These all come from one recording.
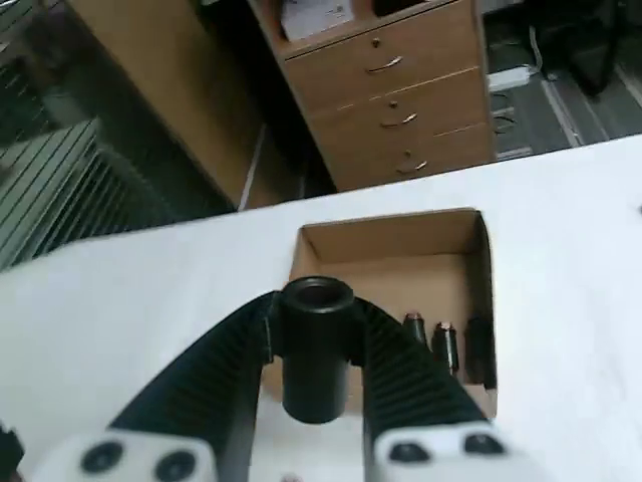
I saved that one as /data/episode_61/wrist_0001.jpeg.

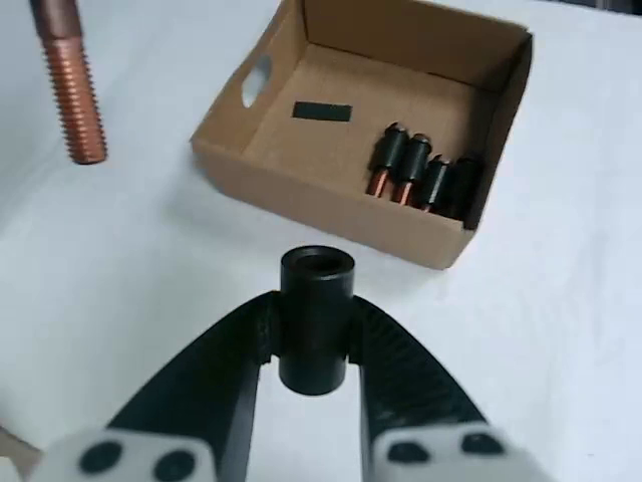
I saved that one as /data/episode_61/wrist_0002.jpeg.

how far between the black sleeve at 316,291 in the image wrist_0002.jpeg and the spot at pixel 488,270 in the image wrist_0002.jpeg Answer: About 22.1cm.
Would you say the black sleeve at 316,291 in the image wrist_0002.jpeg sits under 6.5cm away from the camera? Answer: No.
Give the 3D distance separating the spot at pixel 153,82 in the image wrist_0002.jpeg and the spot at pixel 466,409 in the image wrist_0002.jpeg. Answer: About 40.9cm.
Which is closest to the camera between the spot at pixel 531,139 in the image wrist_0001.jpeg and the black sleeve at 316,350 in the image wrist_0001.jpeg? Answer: The black sleeve at 316,350 in the image wrist_0001.jpeg.
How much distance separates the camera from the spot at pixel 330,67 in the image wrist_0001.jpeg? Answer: About 130.0cm.
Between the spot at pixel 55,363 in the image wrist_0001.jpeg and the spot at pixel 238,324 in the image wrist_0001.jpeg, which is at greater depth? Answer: The spot at pixel 55,363 in the image wrist_0001.jpeg.
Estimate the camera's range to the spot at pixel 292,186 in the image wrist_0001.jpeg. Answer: About 173.6cm.
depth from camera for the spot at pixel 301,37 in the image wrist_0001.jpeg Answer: About 127.2cm.
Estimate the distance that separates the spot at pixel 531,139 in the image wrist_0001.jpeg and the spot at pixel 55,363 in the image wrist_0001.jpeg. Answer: About 145.5cm.
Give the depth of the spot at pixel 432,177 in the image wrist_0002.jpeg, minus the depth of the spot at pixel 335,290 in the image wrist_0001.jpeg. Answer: 19.5cm.
